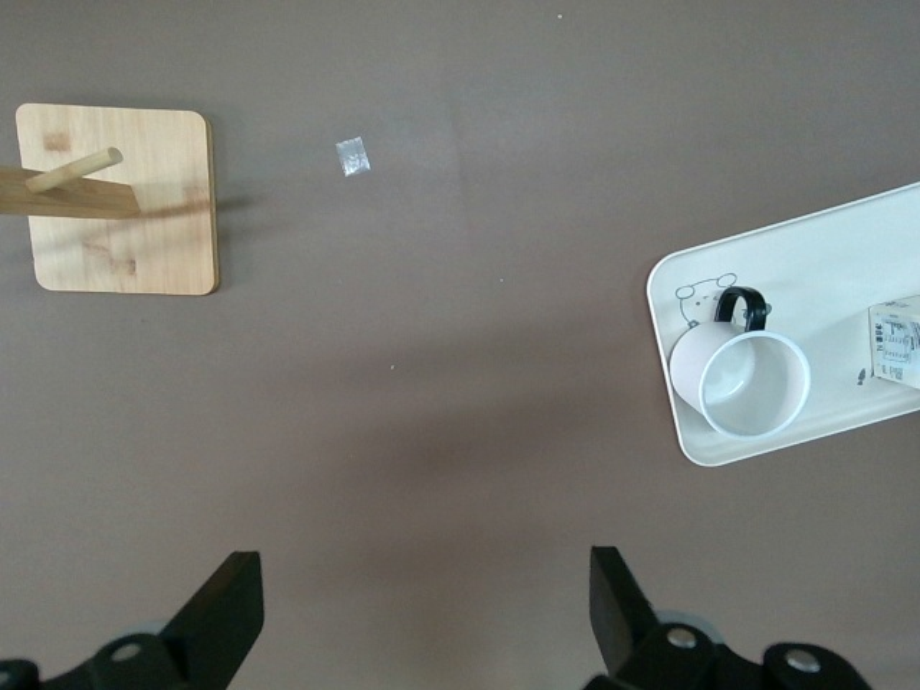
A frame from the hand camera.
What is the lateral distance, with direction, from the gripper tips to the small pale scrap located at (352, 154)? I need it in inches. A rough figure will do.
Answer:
It's 4 in left.
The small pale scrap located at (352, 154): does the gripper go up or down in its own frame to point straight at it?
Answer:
The gripper should go up.
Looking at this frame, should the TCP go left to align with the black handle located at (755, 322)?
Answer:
No
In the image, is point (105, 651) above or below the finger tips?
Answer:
In the image, point (105, 651) is below the finger tips.
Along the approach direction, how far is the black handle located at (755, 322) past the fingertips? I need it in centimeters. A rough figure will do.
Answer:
Estimated 30 cm.
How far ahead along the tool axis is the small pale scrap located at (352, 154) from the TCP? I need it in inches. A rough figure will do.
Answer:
It's 14 in.
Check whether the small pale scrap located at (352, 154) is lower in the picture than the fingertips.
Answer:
No.
